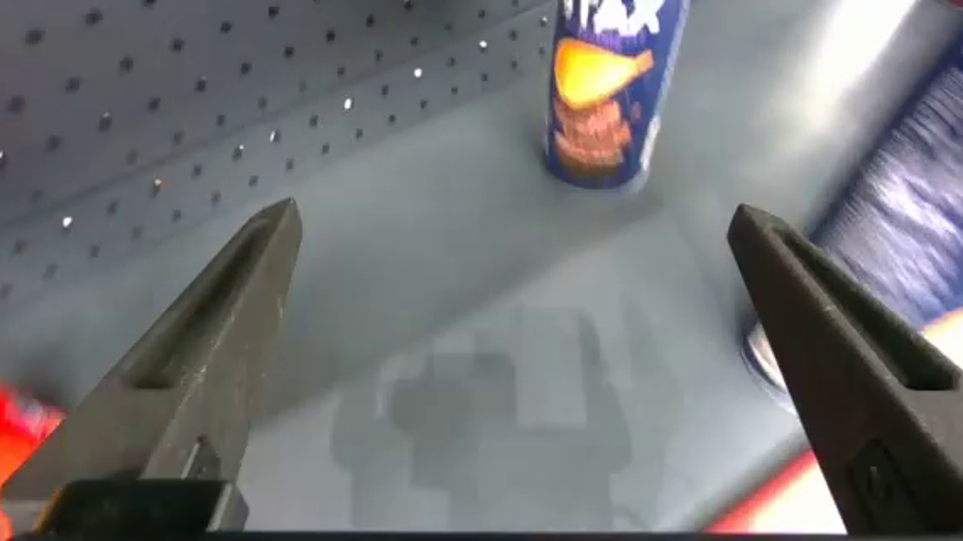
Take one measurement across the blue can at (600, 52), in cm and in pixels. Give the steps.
Real size ~ 5.9 cm
Edge pixels: (555, 45), (673, 65)
Size in pixels = sqrt((673 - 555)**2 + (65 - 45)**2) = 120 px
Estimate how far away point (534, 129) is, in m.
0.387
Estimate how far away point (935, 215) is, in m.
0.313
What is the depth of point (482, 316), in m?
0.299
